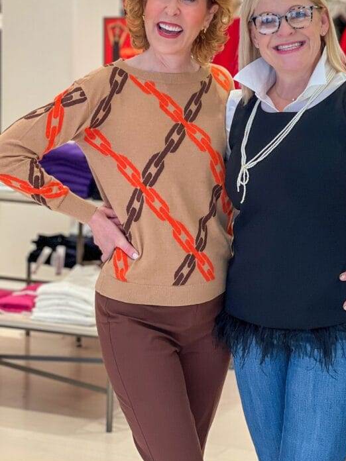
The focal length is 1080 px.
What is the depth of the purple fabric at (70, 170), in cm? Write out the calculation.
Edges: (52, 149), (88, 198)
True size ≈ 26.2 cm
Size in pixels = √((88 - 52)² + (198 - 149)²) = 61 px
Distance from the camera = focal length × true size / size in pixels = 1080 × 26.2 / 61 = 463.9 cm
